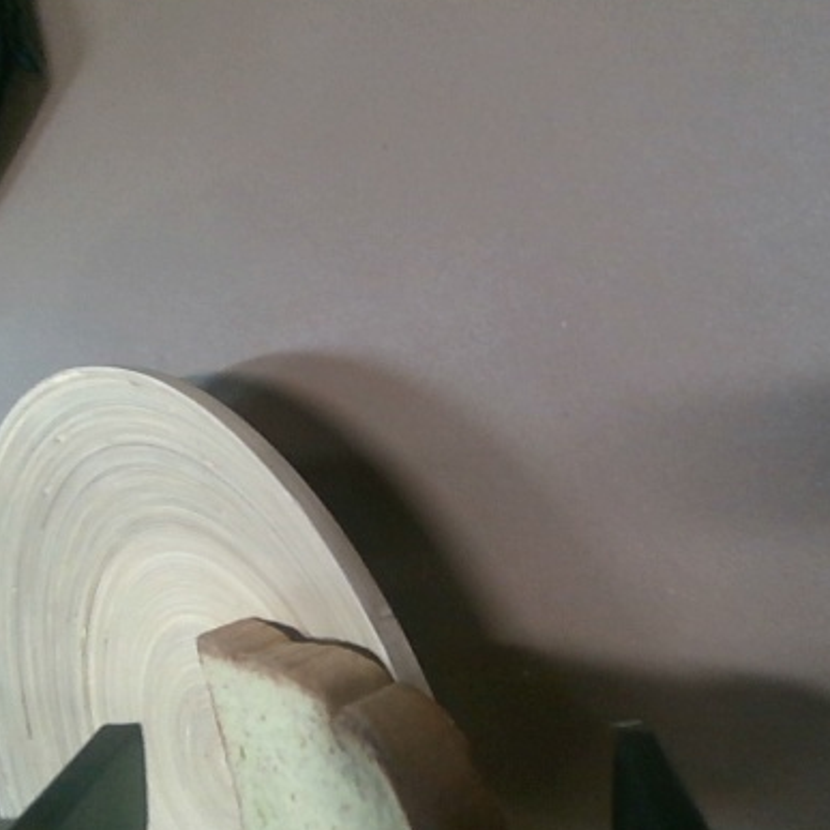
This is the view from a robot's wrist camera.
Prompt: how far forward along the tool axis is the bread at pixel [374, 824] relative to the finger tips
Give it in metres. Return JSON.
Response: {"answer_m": 0.006}

